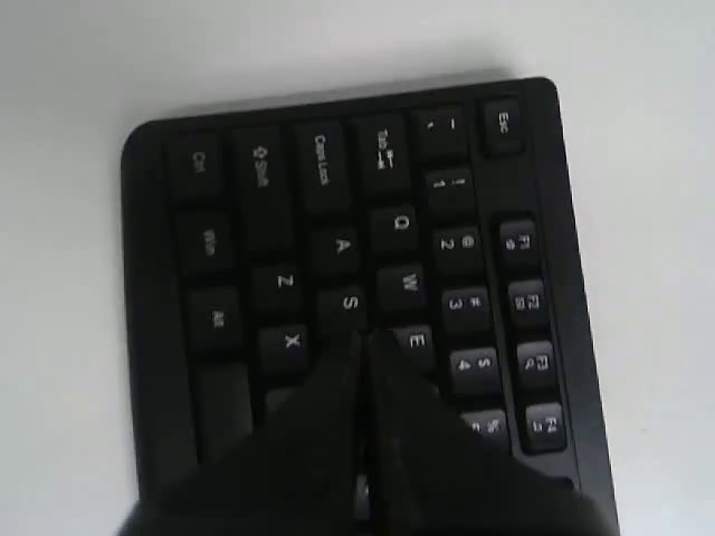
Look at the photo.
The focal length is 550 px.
In the image from the wrist camera, what shift lines the gripper up on the keyboard seen at (410,214), in metres? Use signs: + is right and up.
Answer:
0.016, 0.023
How far is the keyboard seen at (410,214) from where the picture was taken, in metres?
Answer:
0.169
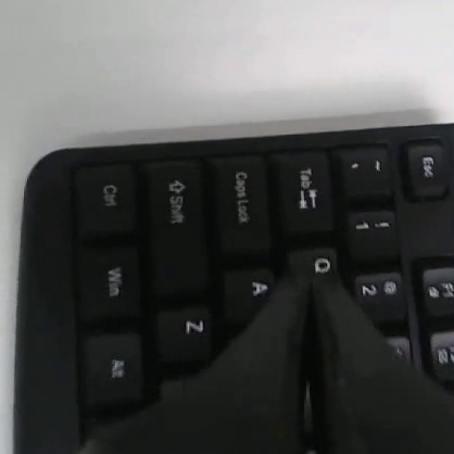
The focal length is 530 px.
In the image from the wrist camera, what shift lines the gripper up on the keyboard seen at (158,246), in metres? Positive means right and up.
Answer:
-0.043, 0.005
How far is the keyboard seen at (158,246) from where the picture was taken, in metres?
Answer:
0.153
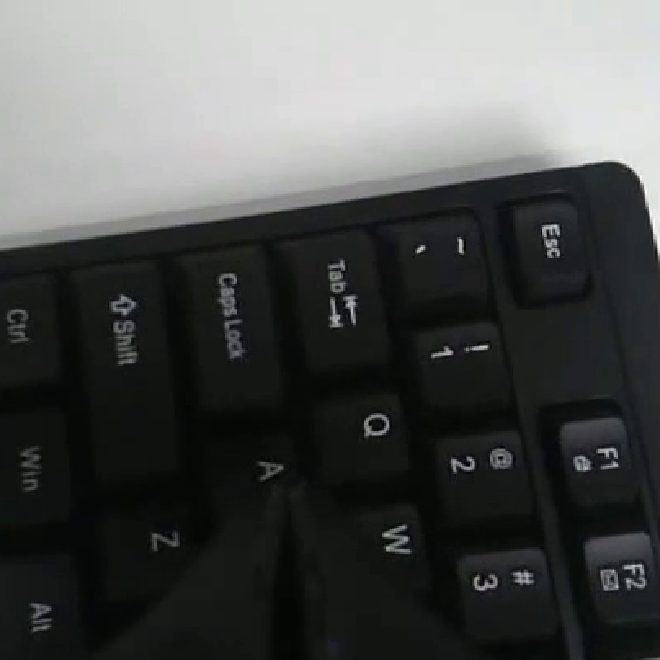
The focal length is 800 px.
In the image from the wrist camera, what shift lines the gripper up on the keyboard seen at (453,355), in metres? Use signs: + is right and up.
Answer:
0.029, 0.026
How far is the keyboard seen at (453,355) from where the picture was taken, in metres?
Answer:
0.138
